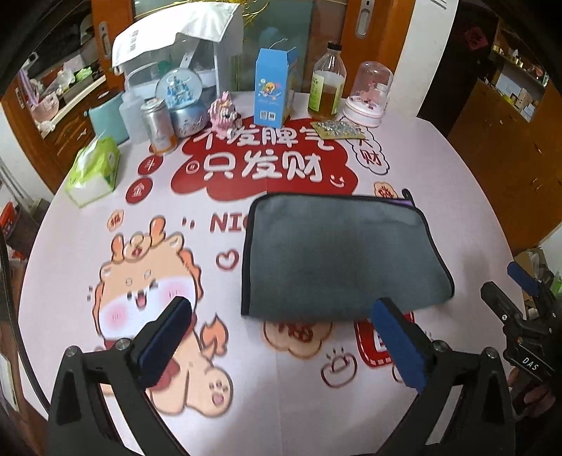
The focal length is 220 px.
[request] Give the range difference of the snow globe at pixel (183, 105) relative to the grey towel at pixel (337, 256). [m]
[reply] 0.07
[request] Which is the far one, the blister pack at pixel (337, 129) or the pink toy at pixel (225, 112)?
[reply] blister pack
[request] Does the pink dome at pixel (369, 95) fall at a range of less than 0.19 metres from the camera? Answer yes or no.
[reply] no
